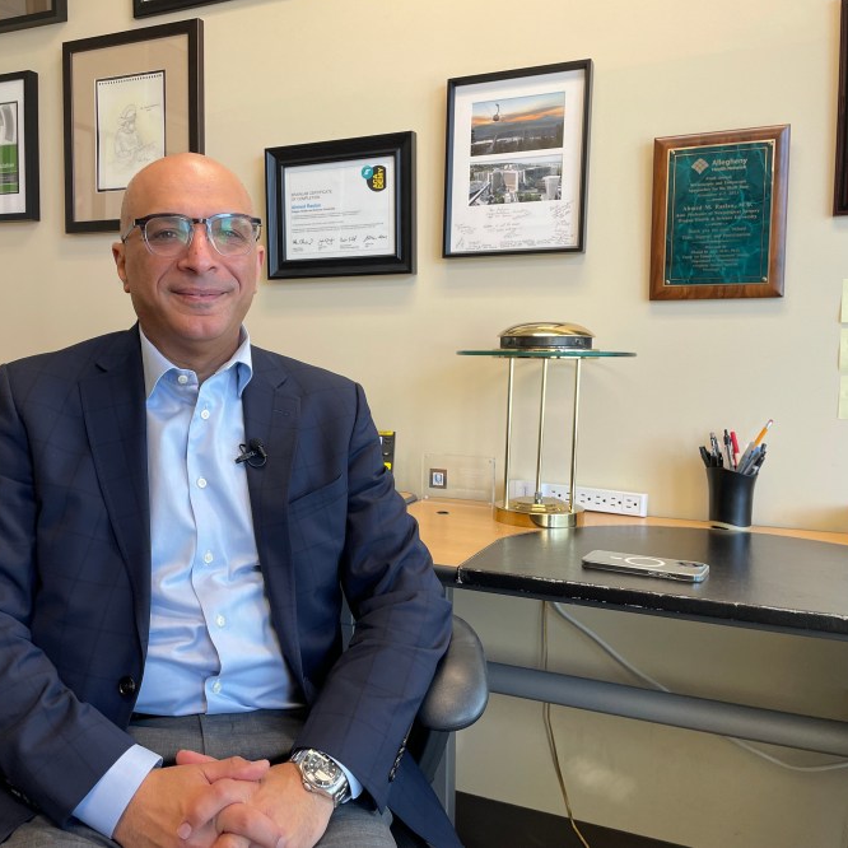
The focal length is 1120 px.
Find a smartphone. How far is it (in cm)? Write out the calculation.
Location: (647, 565)
Endpoints: (583, 558), (707, 573)
Size in pixels = √((707 - 583)² + (573 - 558)²) = 125 px
Actual size ≈ 14.5 cm
Depth = focal length · actual size / size in pixels = 1120 · 14.5 / 125 = 129.9 cm
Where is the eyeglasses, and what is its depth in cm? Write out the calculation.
Location: (183, 229)
Endpoints: (120, 238), (259, 231)
Size in pixels = √((259 - 120)² + (238 - 231)²) = 139 px
Actual size ≈ 15.7 cm
Depth = focal length · actual size / size in pixels = 1120 · 15.7 / 139 = 126.5 cm
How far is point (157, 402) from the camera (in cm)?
129.9
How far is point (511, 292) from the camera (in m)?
1.70
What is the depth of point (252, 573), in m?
1.27
